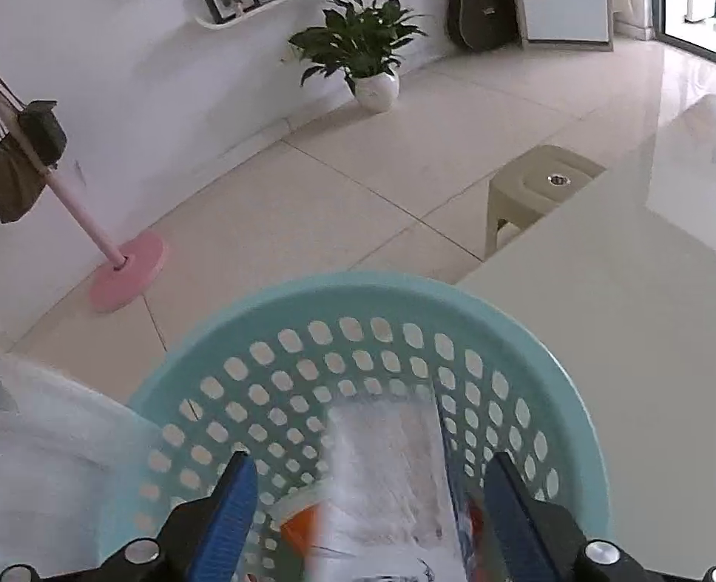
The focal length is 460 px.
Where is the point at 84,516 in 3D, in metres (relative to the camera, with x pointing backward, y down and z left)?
(-0.193, 0.116, 0.151)

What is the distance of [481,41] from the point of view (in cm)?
197.1

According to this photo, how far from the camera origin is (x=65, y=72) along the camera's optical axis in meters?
1.212

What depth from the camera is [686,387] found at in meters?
0.361

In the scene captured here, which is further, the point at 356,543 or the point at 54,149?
the point at 54,149

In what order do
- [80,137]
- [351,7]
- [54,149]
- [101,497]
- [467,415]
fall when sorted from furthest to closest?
[351,7] → [80,137] → [54,149] → [467,415] → [101,497]

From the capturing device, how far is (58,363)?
134.6cm

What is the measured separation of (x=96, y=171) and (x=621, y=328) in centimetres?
171.3

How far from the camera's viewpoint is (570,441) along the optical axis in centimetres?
16.8

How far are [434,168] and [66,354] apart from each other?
140.8cm

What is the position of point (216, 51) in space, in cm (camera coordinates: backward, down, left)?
(-150.3, -92.4, 53.4)

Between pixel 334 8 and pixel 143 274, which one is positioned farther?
pixel 334 8

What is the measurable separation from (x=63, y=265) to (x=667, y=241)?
1896 millimetres

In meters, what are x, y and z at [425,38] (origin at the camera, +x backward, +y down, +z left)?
(-1.933, -1.222, -0.306)

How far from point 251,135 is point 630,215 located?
156.7cm

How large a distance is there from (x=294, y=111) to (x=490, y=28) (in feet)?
3.539

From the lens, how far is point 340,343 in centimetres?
28.5

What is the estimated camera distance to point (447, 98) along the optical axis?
68.20 inches

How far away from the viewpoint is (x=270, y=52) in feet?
5.312

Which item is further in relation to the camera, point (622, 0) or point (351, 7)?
point (622, 0)

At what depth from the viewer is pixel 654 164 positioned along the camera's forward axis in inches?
23.61

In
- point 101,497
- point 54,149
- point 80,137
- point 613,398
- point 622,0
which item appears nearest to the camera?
point 101,497

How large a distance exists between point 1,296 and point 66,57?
0.957m
